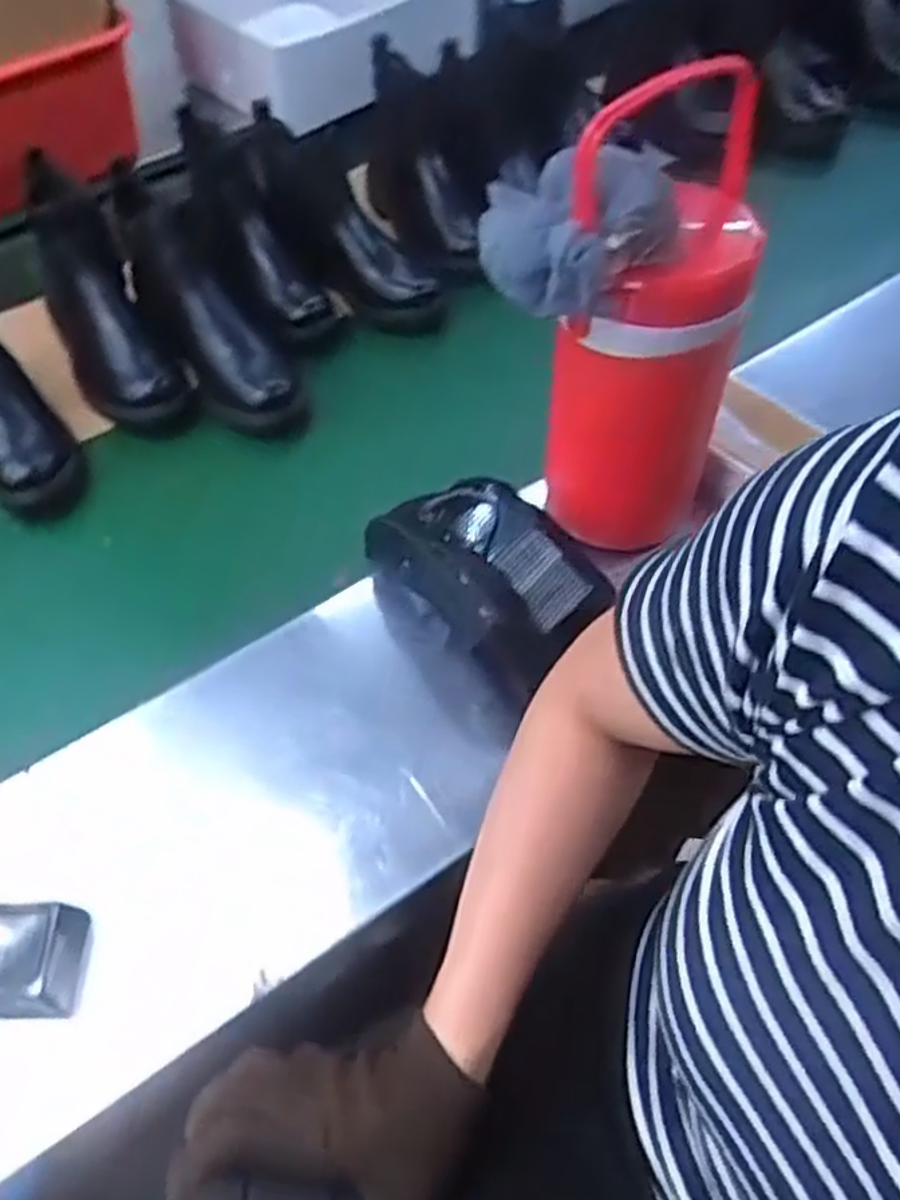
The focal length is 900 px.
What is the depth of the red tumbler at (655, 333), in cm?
59.1
